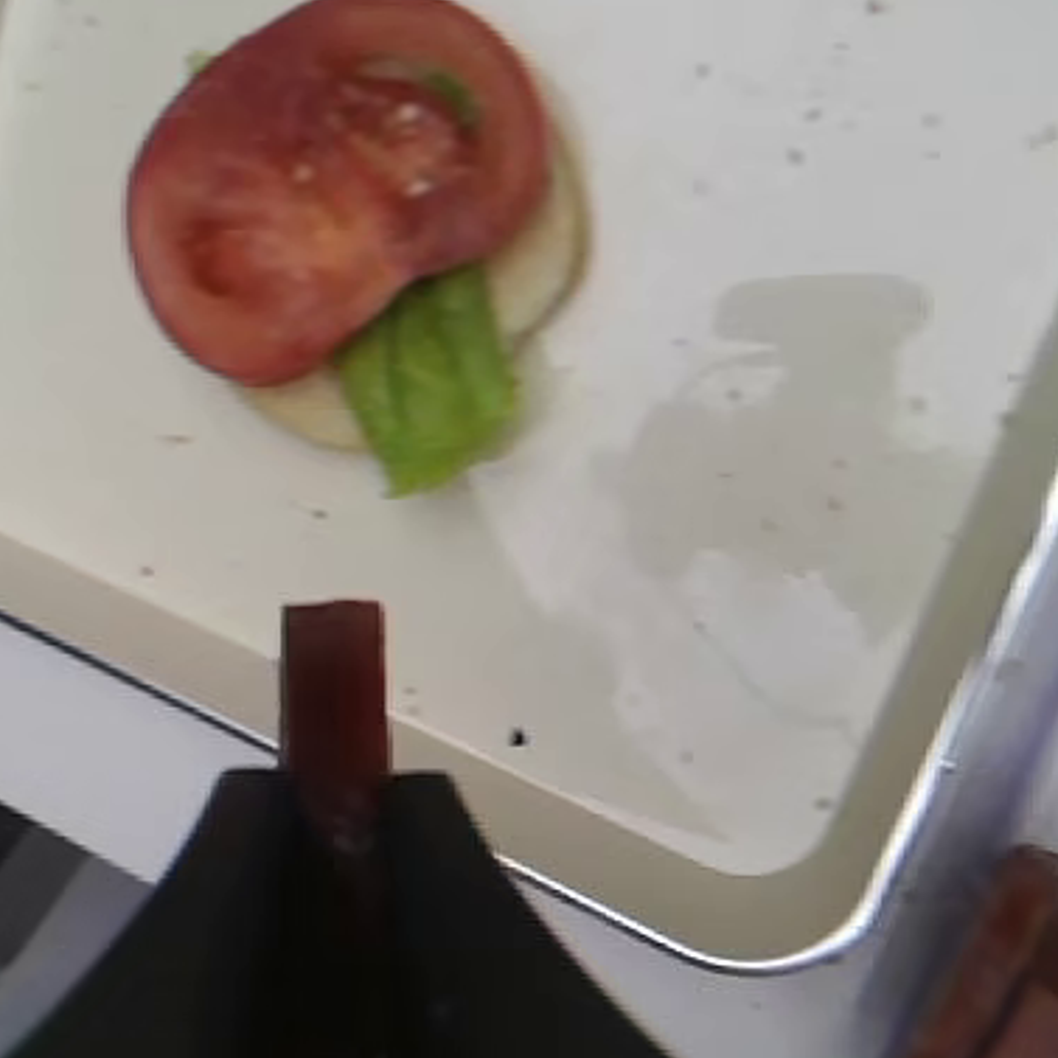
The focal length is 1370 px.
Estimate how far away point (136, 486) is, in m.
0.33
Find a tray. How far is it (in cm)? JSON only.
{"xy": [691, 627], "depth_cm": 28.8}
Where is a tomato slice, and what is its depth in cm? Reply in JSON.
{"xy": [355, 152], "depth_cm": 27.0}
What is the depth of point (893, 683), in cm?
27.6
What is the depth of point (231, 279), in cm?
28.2
